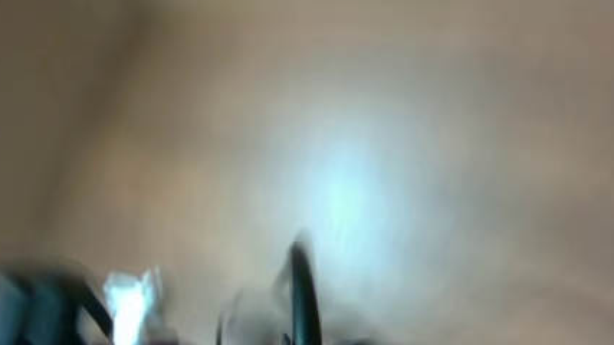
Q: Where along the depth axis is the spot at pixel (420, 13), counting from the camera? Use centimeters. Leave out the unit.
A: 56.9
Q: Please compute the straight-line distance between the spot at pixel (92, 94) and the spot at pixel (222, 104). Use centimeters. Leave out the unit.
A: 32.2
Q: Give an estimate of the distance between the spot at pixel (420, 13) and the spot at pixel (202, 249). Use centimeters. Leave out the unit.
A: 41.6
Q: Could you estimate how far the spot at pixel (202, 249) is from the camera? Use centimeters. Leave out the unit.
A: 64.3
